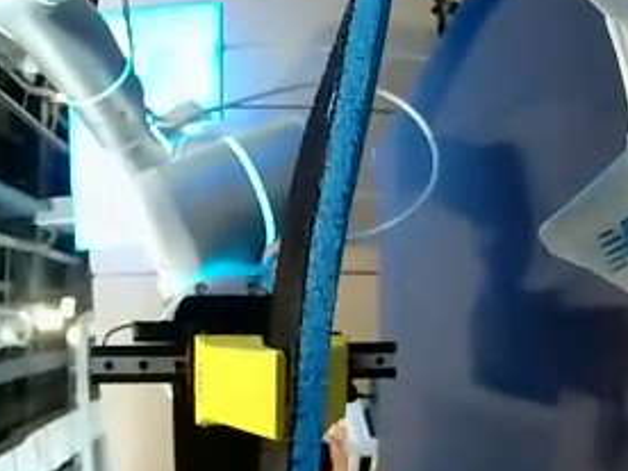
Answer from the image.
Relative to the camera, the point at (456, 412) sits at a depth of 564 millimeters.
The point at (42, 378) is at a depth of 5581 millimeters.
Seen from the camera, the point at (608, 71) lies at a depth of 294 millimeters.
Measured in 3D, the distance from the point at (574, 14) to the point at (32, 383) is 6695 millimeters.
